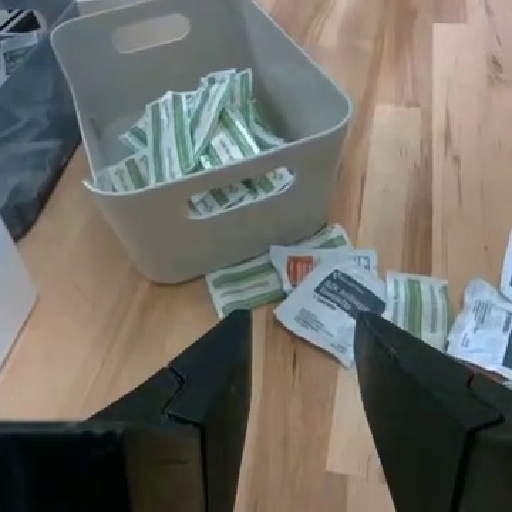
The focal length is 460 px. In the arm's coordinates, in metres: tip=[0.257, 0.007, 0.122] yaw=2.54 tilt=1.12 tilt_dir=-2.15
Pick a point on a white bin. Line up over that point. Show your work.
White bin: at (205, 128)
Going straight down, the gripper lands at: (301, 499)
Offset right in the picture ≈ -0.051 m
Offset up in the picture ≈ 0.205 m
Picture right, in the arm's axes = (cos(yaw), sin(yaw)) = (cos(2.54), sin(2.54)) = (-0.824, 0.566)
Picture up, in the arm's axes = (-sin(yaw), cos(yaw)) = (-0.566, -0.824)
Move = offset right × picture right + offset up × picture up = -0.051 × (-0.824, 0.566) + 0.205 × (-0.566, -0.824) = (-0.074, -0.198) m
New position = tip + move = (0.257, 0.007) + (-0.074, -0.198) = (0.183, -0.191) m
Distance to move = √((-0.074)² + (-0.198)²) = 0.211 m
Lined up already (within 0.02 m)? 0.211 ≥ 0.02, so no
